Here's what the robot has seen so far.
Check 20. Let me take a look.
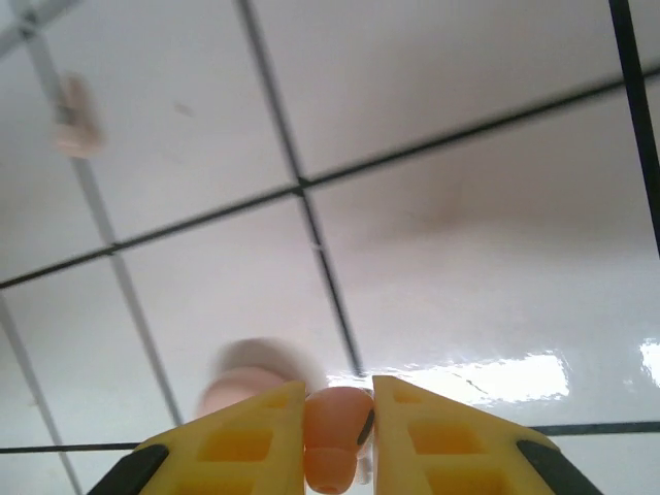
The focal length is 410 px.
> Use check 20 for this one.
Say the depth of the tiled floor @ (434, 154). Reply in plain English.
Depth: 0.126 m.
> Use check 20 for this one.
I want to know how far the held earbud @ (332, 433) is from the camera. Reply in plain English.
0.075 m from the camera.
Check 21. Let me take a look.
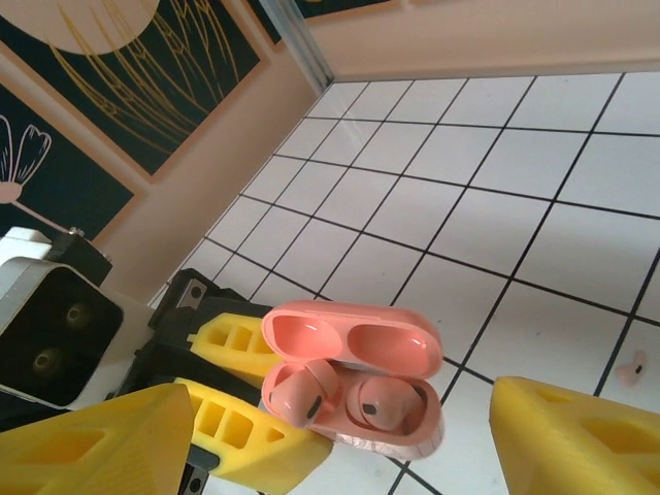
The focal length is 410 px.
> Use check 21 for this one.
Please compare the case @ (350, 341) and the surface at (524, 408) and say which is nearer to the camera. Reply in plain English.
Pretty sure it's the surface at (524, 408).
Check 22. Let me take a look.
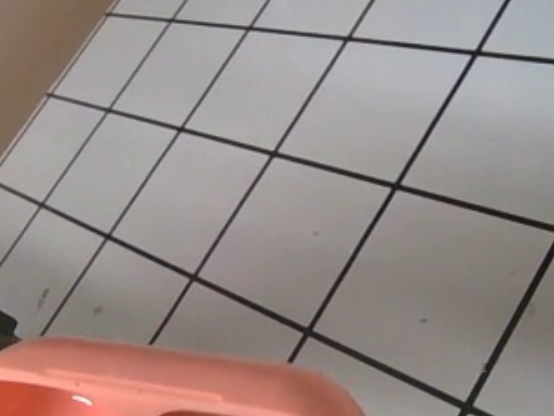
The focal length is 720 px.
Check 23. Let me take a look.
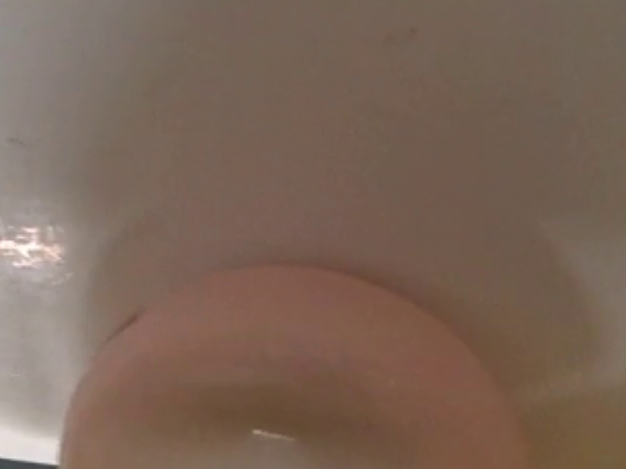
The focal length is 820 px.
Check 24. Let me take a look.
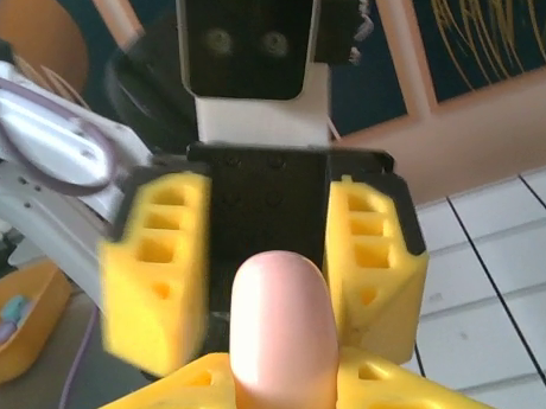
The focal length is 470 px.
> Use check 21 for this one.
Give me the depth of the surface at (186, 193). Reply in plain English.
Roughly 0.750 m from the viewpoint.
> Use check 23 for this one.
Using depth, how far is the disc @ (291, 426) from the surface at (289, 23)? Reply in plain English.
Best guess: 0.037 m.
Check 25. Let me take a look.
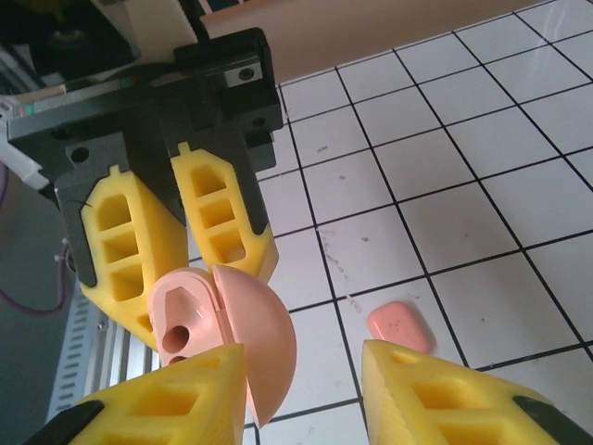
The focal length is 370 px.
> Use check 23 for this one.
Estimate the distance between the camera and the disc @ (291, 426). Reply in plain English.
Looks like 0.073 m.
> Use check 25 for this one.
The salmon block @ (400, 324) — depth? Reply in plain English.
Maybe 0.339 m.
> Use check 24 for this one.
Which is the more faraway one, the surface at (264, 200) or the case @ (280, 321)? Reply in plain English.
The surface at (264, 200) is deeper.
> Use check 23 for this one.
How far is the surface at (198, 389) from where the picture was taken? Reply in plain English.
Estimated at 0.074 m.
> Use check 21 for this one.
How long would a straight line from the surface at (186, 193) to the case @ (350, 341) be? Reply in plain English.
Best guess: 0.692 m.
